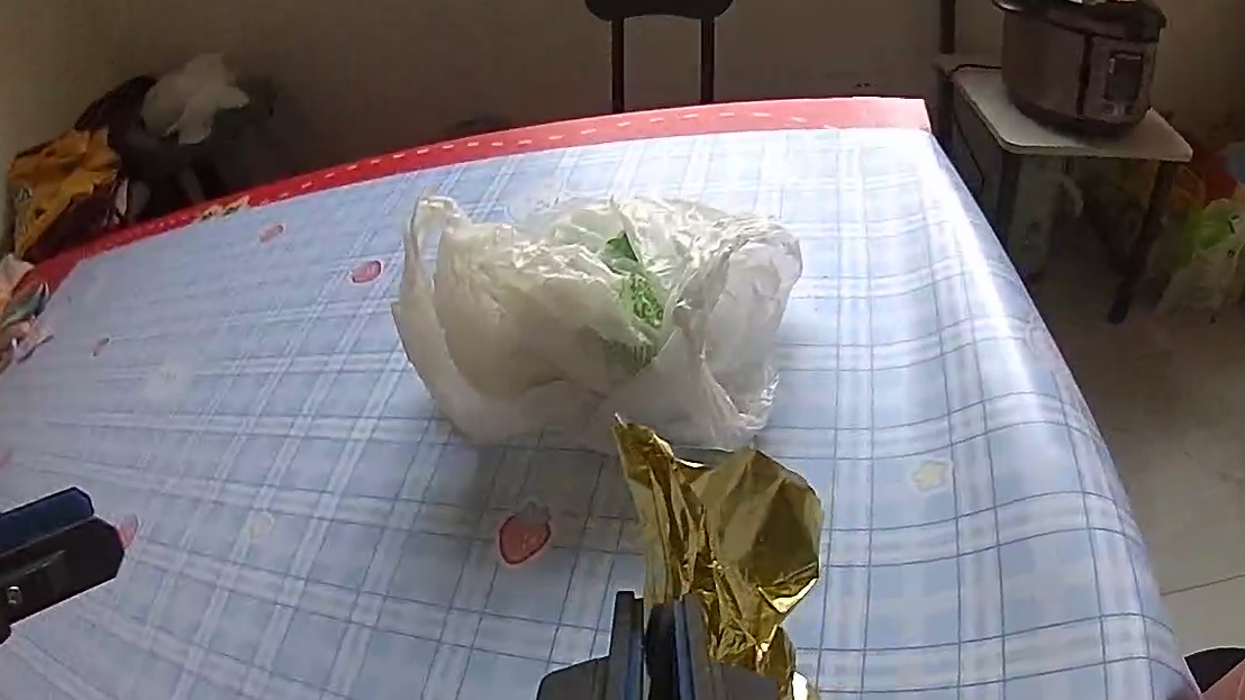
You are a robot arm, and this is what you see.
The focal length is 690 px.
### Please compare the pressure cooker and the bag seen at (637, 307) and say which is nearer to the camera.
The bag

### What is the maximum extent of the bag seen at (637, 307)?
6.9 inches

